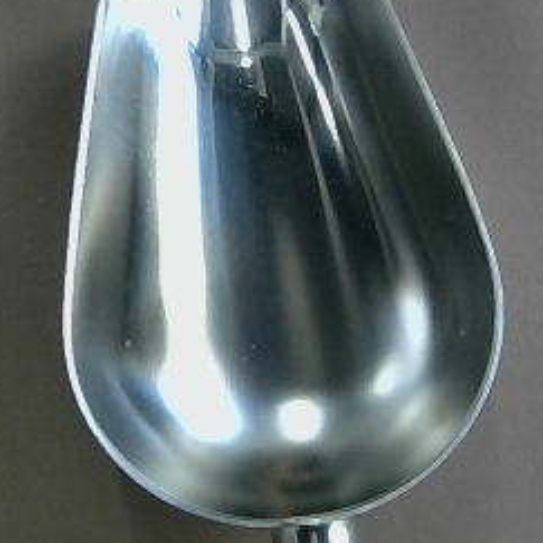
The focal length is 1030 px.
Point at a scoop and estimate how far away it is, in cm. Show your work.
Pixel: (282, 309)
Edge pixels: (74, 391), (486, 391)
Size in pixels = 486 - 74 = 412 px
Actual size: about 8.7 cm
Distance from the camera = focal length * actual size / size in pixels = 1030 * 8.7 / 412 = 21.8 cm
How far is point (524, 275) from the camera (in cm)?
26.4
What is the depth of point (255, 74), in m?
0.253
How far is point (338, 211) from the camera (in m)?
0.244
